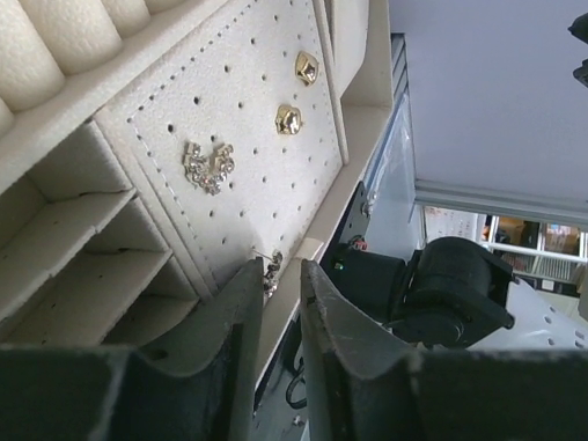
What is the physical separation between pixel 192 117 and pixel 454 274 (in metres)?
0.31

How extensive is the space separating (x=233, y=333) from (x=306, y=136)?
0.10m

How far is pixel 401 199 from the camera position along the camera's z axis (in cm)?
67.6

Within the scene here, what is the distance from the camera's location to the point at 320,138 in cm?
18.4

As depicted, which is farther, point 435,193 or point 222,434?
point 435,193

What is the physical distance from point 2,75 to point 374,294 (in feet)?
1.15

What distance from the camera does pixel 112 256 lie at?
11.8 cm

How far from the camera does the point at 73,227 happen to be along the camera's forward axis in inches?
3.66

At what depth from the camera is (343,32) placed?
0.18 metres

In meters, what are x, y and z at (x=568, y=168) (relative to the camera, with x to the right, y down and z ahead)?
(0.390, -0.074, 0.646)

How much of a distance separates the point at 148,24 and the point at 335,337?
81 mm

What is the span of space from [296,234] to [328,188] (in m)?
0.03

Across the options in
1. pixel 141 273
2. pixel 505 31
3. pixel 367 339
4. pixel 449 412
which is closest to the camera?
pixel 449 412

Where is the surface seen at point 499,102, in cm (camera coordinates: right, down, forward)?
(26.9, -15.5, 59.4)

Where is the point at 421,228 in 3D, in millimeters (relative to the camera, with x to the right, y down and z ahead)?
(246, 15, 879)

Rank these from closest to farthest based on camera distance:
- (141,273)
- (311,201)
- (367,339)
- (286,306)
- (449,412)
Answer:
(449,412) → (367,339) → (141,273) → (286,306) → (311,201)

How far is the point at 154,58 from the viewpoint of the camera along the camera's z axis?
9.6cm

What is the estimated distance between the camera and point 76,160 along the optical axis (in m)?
0.09

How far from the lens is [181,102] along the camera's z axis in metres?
0.11

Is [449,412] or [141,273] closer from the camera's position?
[449,412]

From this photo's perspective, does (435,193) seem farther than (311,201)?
Yes

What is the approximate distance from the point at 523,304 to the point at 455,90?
33.5cm

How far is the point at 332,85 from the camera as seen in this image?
185 millimetres
